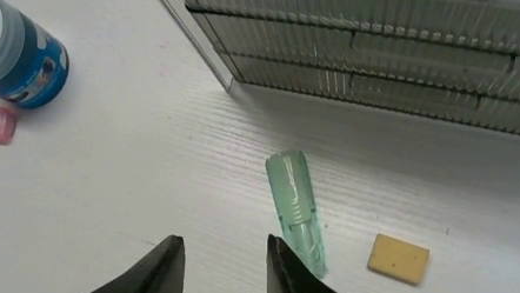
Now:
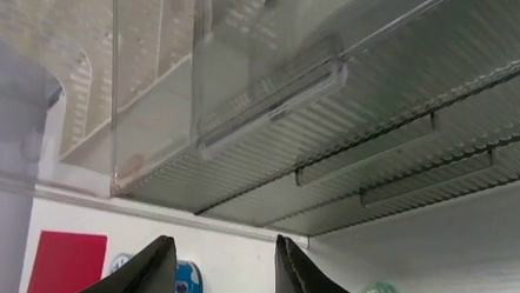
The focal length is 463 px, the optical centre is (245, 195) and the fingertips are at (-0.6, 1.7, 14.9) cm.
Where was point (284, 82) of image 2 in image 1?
out of view
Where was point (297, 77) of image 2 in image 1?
out of view
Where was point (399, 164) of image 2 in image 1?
[423, 72]
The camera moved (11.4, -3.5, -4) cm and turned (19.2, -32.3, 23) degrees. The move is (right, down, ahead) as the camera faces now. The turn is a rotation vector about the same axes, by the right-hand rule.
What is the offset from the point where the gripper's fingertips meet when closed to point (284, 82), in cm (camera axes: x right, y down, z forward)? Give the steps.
Match in image 1: out of view, so can't triangulate
Depth ~ 15.0 cm
Right of the camera = (x - centre x) * depth / focal length = (284 - 245) * 15.0 / 463 = 1.3 cm
Down from the camera = (y - centre y) * depth / focal length = (82 - 195) * 15.0 / 463 = -3.7 cm
Offset = (right, down, depth) - fingertips = (1.3, -3.7, 15.0) - (-0.6, 1.7, 14.9) = (1.9, -5.4, 0.1) cm
Is that point where the fingertips would close? no
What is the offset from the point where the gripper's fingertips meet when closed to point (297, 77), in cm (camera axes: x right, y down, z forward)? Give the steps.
Match in image 1: out of view, so can't triangulate
Depth ~ 14.5 cm
Right of the camera = (x - centre x) * depth / focal length = (297 - 245) * 14.5 / 463 = 1.6 cm
Down from the camera = (y - centre y) * depth / focal length = (77 - 195) * 14.5 / 463 = -3.7 cm
Offset = (right, down, depth) - fingertips = (1.6, -3.7, 14.5) - (-0.6, 1.7, 14.9) = (2.2, -5.4, -0.4) cm
Is that point where the fingertips would close? no
